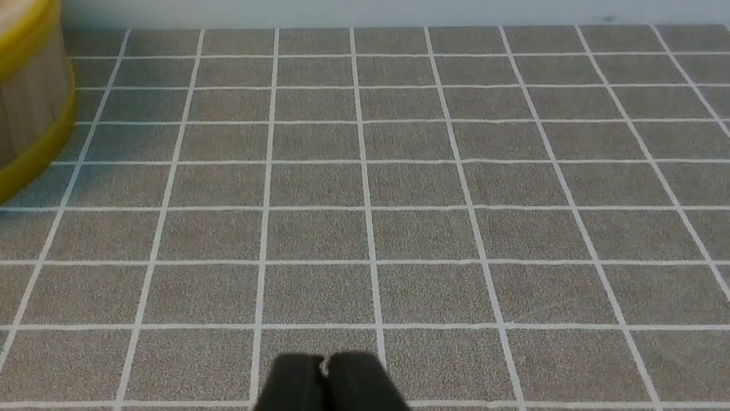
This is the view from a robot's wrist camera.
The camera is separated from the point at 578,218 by 16 inches.
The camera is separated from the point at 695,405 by 4 inches.
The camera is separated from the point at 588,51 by 21 inches.
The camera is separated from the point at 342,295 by 14 inches.
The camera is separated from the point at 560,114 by 18 inches.
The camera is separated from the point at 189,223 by 15 inches.
